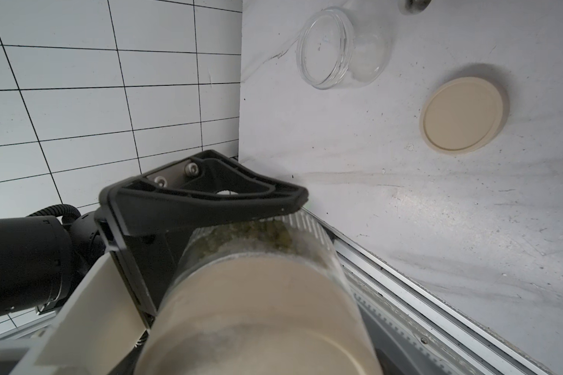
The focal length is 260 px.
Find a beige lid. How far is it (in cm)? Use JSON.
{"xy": [467, 108], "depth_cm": 28.3}
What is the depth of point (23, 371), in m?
0.089
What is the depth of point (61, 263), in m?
0.170
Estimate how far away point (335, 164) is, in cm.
46.9
